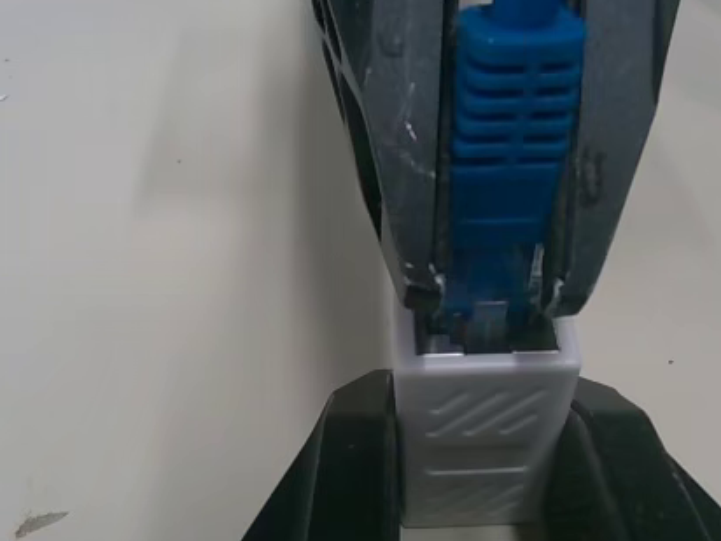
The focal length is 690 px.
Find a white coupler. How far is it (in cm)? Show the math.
Pixel: (485, 466)
Edge pixels: (398, 420), (564, 420)
Size in pixels = 564 - 398 = 166 px
Real size ~ 1.9 cm
Depth = focal length * real size / size in pixels = 690 * 1.9 / 166 = 7.9 cm
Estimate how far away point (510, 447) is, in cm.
8.2
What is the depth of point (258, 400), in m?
0.112
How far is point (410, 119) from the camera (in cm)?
6.5
